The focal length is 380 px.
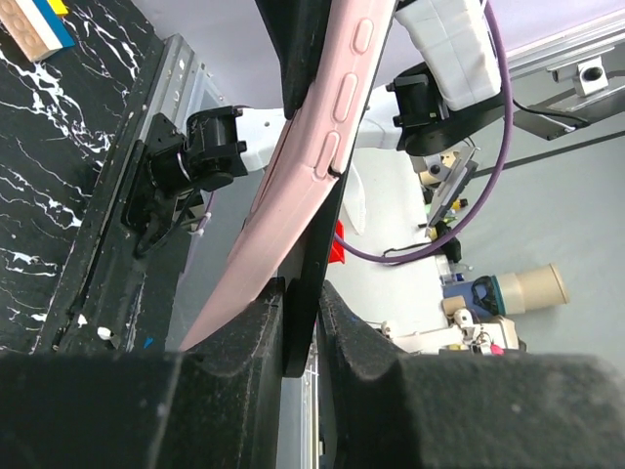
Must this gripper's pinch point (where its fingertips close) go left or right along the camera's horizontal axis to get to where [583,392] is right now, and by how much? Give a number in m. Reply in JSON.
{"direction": "right", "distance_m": 0.025}

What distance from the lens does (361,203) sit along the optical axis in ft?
4.65

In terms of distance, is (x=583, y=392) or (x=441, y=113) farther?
(x=441, y=113)

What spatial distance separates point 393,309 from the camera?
2366mm

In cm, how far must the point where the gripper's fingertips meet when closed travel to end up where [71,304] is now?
33.1

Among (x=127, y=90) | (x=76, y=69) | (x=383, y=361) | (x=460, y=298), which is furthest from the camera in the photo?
(x=460, y=298)

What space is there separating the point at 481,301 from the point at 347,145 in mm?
2382

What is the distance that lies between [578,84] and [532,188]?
7.341 feet

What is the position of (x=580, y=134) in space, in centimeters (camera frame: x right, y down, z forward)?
(192.8, -72.3, 264.6)

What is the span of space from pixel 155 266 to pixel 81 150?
16.0 centimetres

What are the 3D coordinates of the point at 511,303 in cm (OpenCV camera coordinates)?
(117.2, 37.4, 216.1)

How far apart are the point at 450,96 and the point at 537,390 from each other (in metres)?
0.41

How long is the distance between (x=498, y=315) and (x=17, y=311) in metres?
2.35

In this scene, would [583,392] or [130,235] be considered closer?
[583,392]

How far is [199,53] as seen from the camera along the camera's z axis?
69.4cm

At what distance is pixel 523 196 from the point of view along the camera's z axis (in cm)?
262.8

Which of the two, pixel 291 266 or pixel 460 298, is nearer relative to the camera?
pixel 291 266

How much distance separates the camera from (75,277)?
39.0 cm

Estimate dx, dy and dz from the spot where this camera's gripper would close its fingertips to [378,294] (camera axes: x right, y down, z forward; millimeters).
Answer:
(468, 344, 2292)

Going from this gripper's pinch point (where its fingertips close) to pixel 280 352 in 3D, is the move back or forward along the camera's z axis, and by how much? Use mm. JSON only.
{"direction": "back", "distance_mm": 41}

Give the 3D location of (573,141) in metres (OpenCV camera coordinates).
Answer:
(1.880, -0.675, 2.646)

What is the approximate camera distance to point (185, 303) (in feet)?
1.72

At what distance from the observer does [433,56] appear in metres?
0.33

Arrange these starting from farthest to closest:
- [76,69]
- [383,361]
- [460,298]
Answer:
[460,298] > [76,69] > [383,361]

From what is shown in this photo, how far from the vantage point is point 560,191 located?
8.339ft

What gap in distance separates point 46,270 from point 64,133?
0.15m

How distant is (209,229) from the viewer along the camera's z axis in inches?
24.34
